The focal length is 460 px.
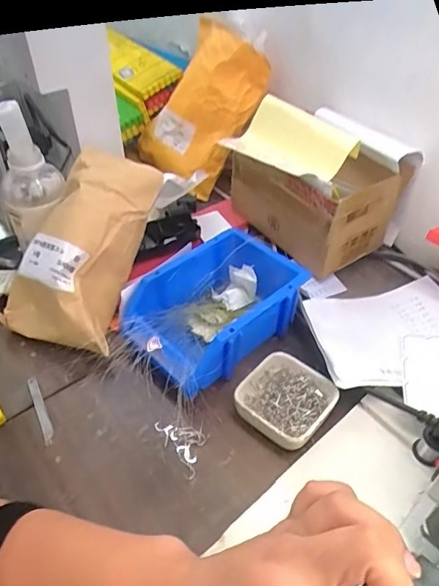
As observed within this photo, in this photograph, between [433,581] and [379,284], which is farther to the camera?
[379,284]

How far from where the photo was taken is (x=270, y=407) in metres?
0.450

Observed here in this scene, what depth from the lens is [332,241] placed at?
1.815 ft

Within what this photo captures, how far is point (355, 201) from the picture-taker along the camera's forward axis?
0.530 metres

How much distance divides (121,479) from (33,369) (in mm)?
165

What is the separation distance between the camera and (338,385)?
44.4 centimetres

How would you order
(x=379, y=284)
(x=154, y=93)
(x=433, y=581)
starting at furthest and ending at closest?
1. (x=154, y=93)
2. (x=379, y=284)
3. (x=433, y=581)

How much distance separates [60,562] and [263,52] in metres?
0.644

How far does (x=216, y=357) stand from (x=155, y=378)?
0.067 metres

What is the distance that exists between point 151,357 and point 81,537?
0.184m

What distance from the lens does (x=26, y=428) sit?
441 millimetres

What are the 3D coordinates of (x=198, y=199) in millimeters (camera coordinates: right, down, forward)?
(-33, -147, 726)

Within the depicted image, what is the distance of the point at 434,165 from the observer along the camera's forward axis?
1.893ft

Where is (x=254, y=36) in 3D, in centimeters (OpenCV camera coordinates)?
(4.8, -35.2, 63.6)

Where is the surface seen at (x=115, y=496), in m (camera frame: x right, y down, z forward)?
(-0.092, 0.180, 0.412)

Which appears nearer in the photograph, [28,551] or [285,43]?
[28,551]

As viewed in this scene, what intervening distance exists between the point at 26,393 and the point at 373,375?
35.8cm

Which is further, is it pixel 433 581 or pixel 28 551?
pixel 28 551

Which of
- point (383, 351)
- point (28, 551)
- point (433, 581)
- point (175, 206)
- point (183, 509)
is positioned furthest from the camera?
point (175, 206)

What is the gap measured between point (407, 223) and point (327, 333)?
0.715ft

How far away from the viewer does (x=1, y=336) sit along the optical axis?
1.774 ft

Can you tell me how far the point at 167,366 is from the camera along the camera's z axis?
0.458 m

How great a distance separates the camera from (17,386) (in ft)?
1.587
